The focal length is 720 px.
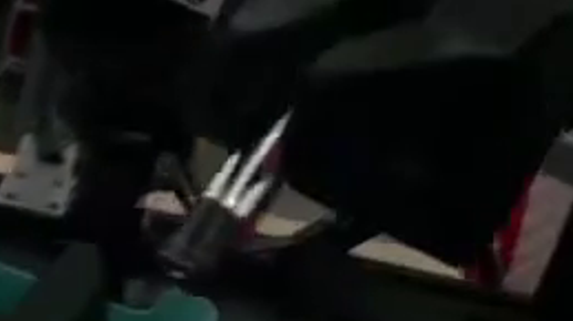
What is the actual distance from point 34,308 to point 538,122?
0.363 feet

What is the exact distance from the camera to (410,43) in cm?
13.8

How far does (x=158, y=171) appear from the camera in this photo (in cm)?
52.4

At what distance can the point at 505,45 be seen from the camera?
0.149 meters

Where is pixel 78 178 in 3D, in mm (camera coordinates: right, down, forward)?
(-165, 14, 555)

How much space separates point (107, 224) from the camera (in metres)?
0.512

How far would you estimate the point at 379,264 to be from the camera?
2.055 ft

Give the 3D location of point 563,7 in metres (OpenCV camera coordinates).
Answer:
(0.053, -0.030, 0.156)

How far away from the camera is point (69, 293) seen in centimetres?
8.4

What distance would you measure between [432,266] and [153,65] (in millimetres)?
507

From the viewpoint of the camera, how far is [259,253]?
55.2cm

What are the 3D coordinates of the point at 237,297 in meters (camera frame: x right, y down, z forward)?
(-0.036, 0.098, 0.517)

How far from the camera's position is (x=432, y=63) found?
0.452ft

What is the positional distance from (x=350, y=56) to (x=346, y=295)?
47mm

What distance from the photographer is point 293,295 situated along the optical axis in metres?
0.553
